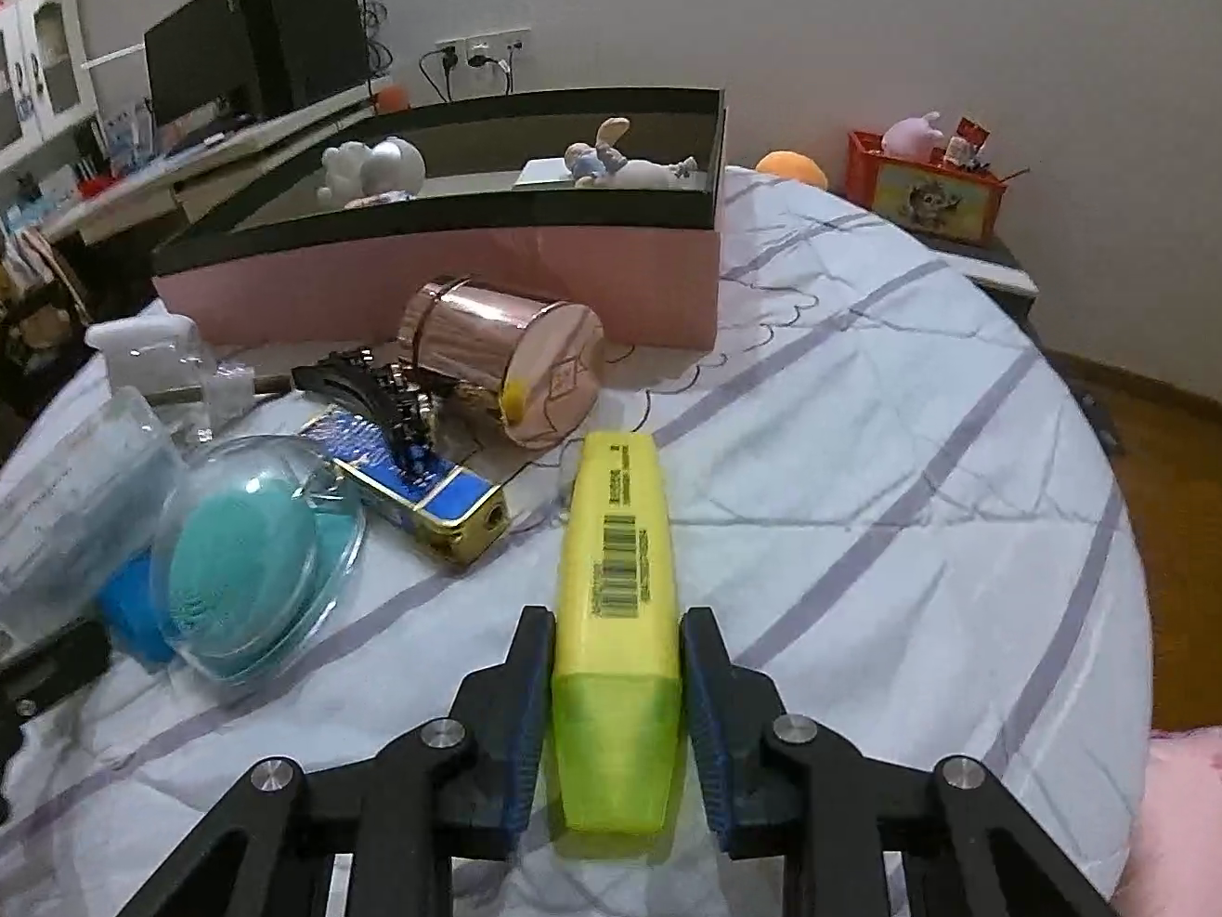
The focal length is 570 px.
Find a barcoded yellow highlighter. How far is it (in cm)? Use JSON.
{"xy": [616, 678], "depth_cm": 10.0}
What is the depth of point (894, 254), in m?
0.24
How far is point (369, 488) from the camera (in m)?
0.15
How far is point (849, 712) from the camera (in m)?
0.10
